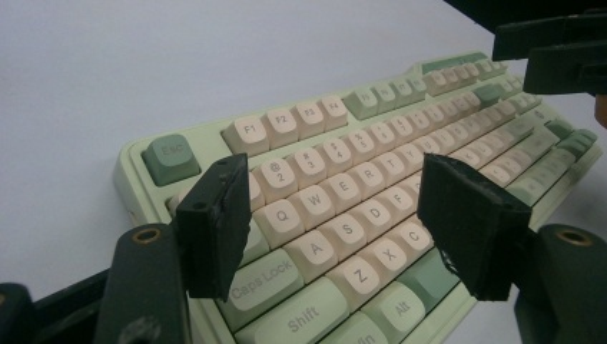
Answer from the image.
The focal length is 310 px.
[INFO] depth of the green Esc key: 13 cm
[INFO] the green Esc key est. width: 2 cm
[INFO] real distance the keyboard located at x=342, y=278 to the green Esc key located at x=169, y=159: 8 cm
